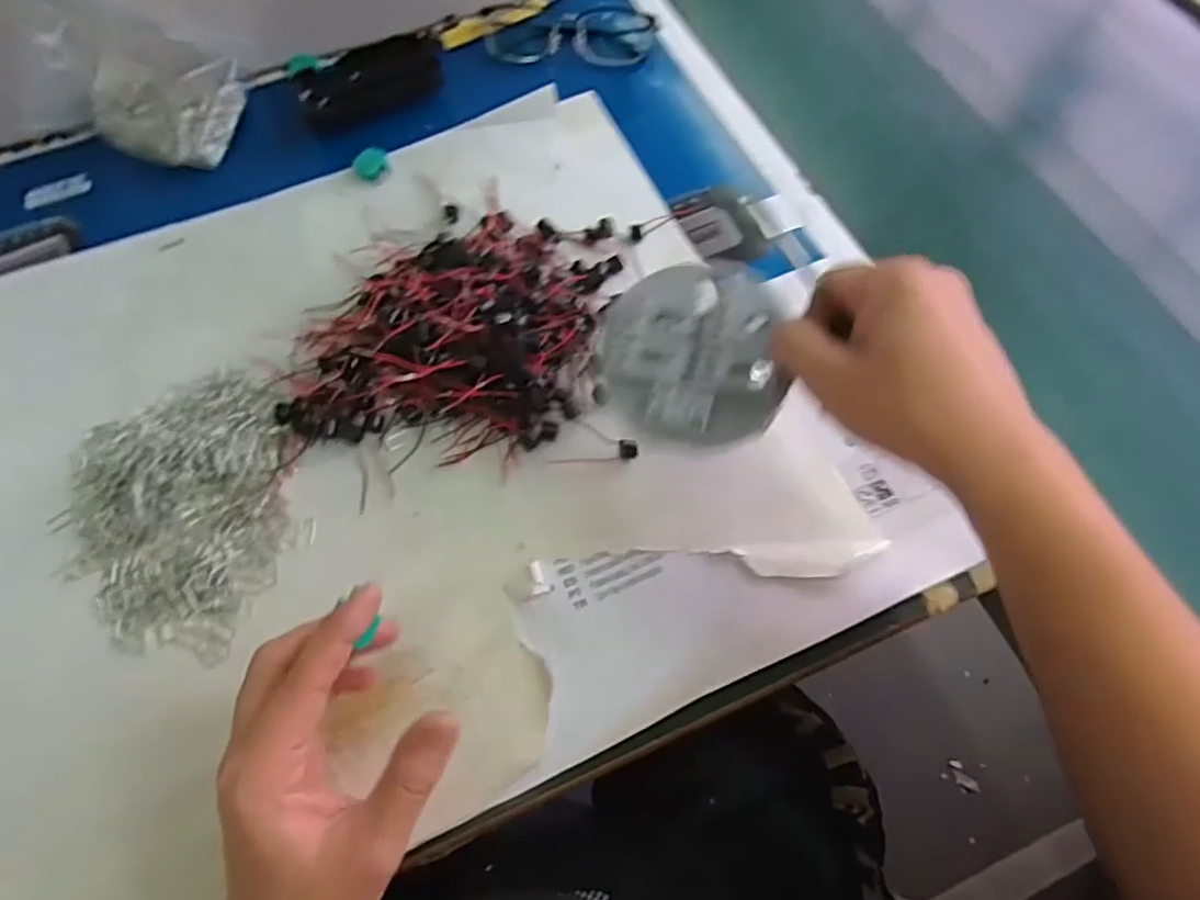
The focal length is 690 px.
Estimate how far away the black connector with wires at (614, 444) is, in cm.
41.9
